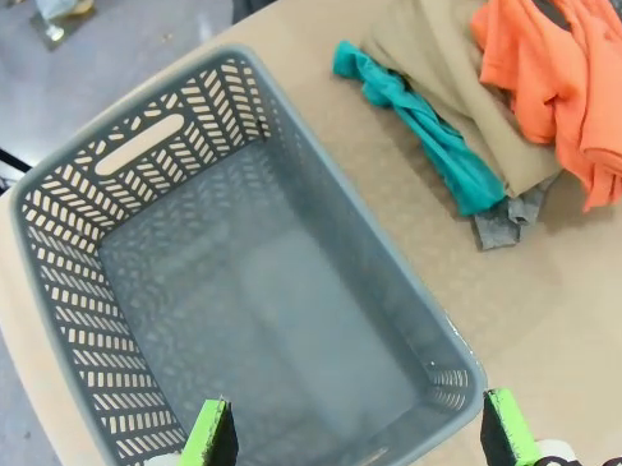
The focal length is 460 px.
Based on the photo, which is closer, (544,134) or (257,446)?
(544,134)

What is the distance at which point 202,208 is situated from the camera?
421mm

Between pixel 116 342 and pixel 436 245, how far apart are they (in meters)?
0.28

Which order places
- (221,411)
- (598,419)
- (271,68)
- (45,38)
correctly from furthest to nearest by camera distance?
(45,38)
(271,68)
(598,419)
(221,411)

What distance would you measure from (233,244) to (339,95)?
7.08 inches

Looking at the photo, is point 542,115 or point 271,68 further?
point 271,68

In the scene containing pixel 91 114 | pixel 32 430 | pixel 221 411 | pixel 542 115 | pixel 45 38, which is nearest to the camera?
pixel 221 411

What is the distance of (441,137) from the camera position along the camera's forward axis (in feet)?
1.20

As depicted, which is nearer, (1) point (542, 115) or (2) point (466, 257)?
(1) point (542, 115)

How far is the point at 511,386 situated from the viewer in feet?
1.14

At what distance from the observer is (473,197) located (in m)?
0.36

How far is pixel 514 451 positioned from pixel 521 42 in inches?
11.69

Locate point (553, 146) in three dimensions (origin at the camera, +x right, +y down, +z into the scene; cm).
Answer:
(18.6, -6.9, 31.9)

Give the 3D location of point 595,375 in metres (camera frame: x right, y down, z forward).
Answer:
(0.249, 0.125, 0.338)

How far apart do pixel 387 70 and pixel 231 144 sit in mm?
159

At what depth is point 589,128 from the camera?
0.27m

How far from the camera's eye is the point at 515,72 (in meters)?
0.31

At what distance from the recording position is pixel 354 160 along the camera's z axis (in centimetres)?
42.2

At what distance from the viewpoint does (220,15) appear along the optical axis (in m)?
1.63

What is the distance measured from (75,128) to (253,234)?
1471mm

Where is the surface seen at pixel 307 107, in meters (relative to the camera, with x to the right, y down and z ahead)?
(-0.005, -0.124, 0.444)

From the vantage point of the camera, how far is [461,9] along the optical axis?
34.3cm

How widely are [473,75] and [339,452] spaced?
0.32 metres
